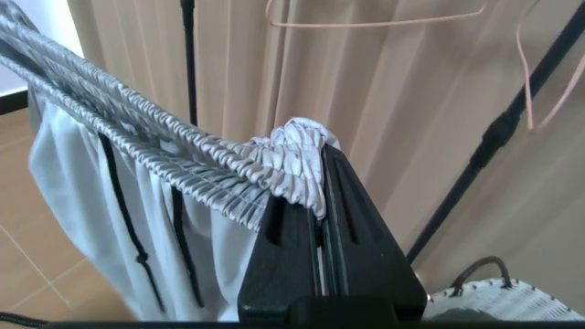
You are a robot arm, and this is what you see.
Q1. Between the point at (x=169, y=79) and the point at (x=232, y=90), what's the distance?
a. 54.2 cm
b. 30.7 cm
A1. b

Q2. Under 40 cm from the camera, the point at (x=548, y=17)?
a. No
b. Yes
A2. a

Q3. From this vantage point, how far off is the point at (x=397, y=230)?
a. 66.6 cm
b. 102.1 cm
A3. b

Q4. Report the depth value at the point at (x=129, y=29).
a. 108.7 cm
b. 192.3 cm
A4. a

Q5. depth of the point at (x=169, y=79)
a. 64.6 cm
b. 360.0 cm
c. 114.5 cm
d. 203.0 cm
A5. c

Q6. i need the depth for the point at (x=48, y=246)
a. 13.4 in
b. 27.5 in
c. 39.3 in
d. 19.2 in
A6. c

